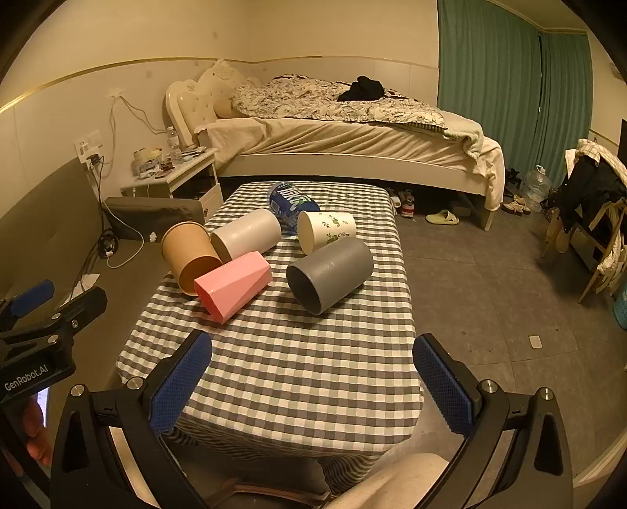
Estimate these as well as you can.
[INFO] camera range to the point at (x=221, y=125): 125.0cm
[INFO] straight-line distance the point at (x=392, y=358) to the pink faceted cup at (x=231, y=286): 20.8cm
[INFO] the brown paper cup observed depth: 29.3cm
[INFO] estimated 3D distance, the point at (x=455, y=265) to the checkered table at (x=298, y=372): 115.2cm
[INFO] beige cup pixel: (x=247, y=234)
